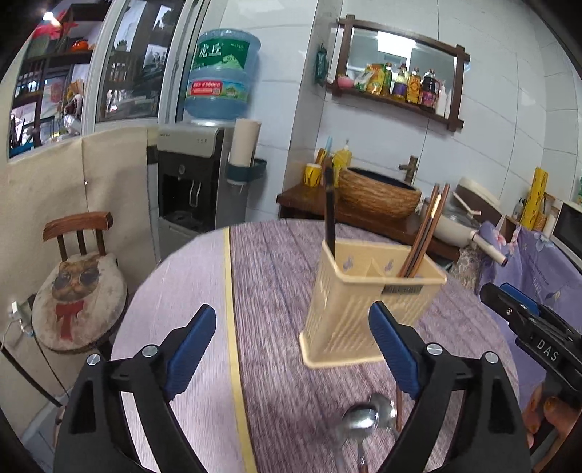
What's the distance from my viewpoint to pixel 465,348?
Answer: 296 mm.
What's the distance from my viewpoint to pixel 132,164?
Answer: 667 mm.
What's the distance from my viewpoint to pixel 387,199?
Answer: 775 mm.
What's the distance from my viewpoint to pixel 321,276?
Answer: 235 mm.
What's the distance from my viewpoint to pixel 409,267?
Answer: 256 mm.
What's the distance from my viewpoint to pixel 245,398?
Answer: 205 mm.
